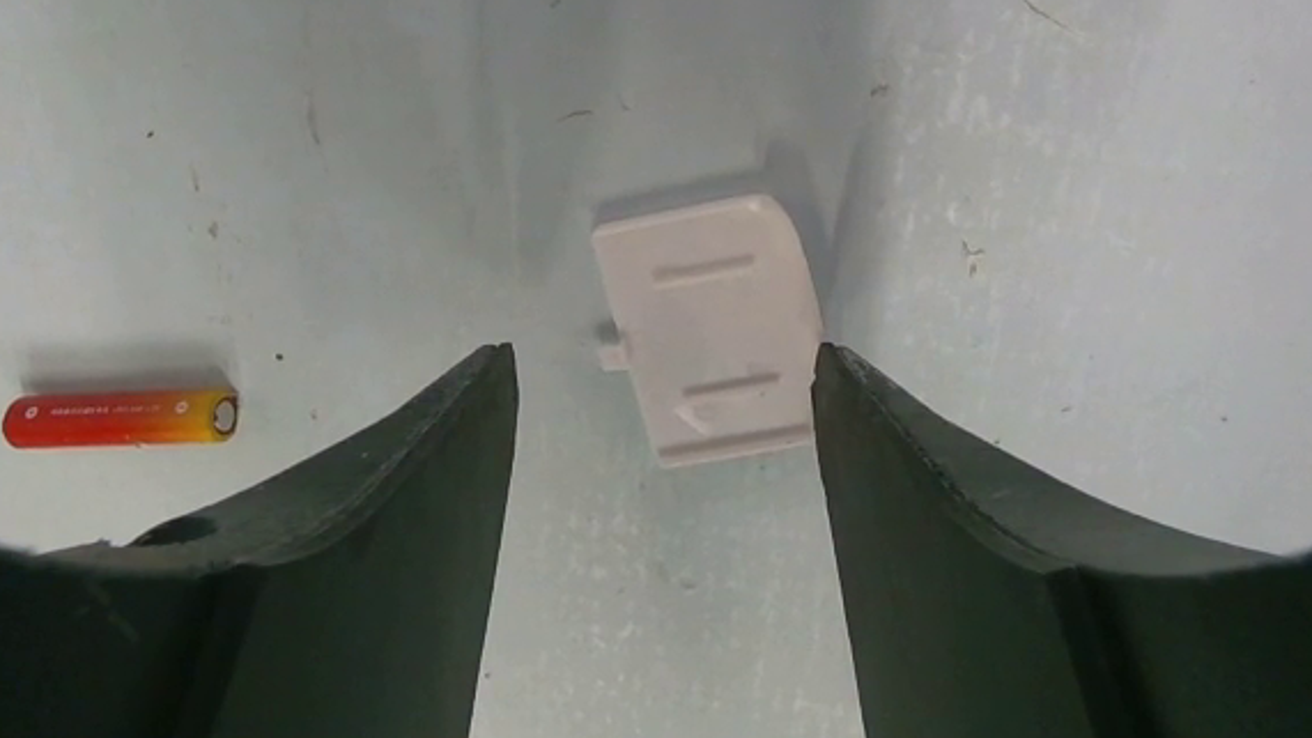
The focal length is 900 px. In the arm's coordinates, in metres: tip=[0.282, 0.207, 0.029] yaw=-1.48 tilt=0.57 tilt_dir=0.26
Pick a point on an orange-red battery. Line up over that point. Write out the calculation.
Orange-red battery: pixel (90, 419)
Spot straight below the gripper: (671, 332)
Gap right in the image ≈ -0.110 m
Gap up in the image ≈ -0.017 m
Image right, in the arm's axes = (cos(yaw), sin(yaw)) = (cos(-1.48), sin(-1.48)) = (0.091, -0.996)
Image up, in the arm's axes = (-sin(yaw), cos(yaw)) = (0.996, 0.091)
Move = gap right * image right + gap up * image up = -0.110 * (0.091, -0.996) + (-0.017) * (0.996, 0.091) = (-0.027, 0.108) m
Target = tip + move = (0.282, 0.207) + (-0.027, 0.108) = (0.255, 0.315) m
Length of the move = sqrt((-0.027)^2 + 0.108^2) = 0.111 m
Already lined up (within 0.02 m)? 0.111 >= 0.02, so no
